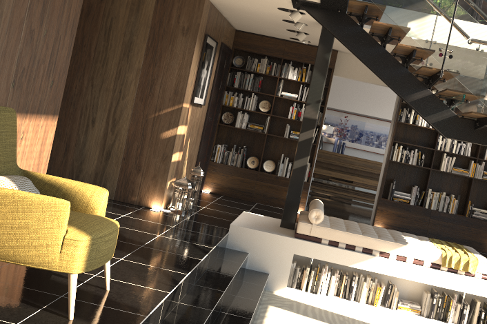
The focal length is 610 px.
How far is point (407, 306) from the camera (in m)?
7.101
